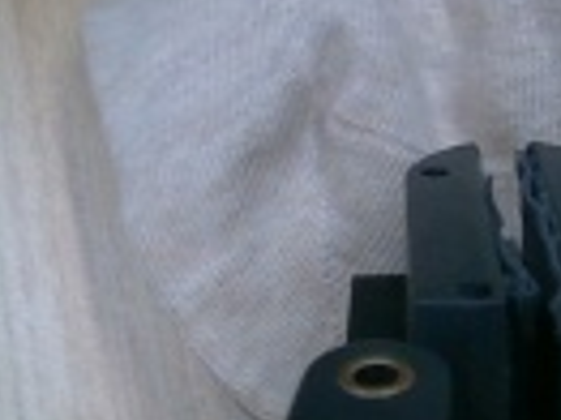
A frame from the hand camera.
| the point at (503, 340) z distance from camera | 6.9 cm |
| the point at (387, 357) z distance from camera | 6.7 cm |
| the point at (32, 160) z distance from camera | 14.0 cm |
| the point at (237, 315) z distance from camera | 10.1 cm |
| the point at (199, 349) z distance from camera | 10.5 cm |
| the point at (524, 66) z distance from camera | 9.9 cm |
